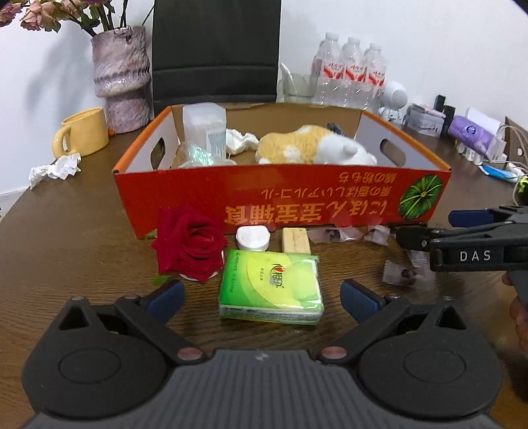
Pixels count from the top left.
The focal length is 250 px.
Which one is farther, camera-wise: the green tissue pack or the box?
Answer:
The box.
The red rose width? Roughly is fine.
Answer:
0.05 m.
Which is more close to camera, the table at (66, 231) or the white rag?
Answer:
The table.
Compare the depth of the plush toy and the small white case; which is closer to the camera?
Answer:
The small white case.
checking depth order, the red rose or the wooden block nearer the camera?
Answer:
The red rose.
